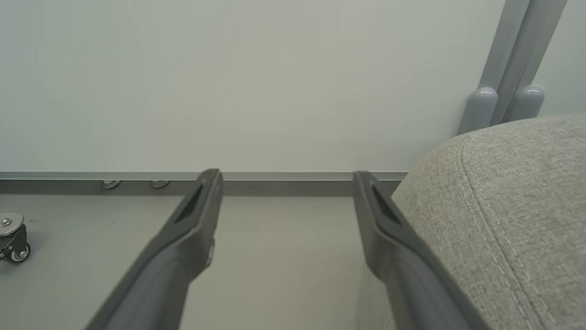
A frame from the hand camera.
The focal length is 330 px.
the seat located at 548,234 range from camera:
5.9 inches
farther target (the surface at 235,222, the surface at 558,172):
the surface at 235,222
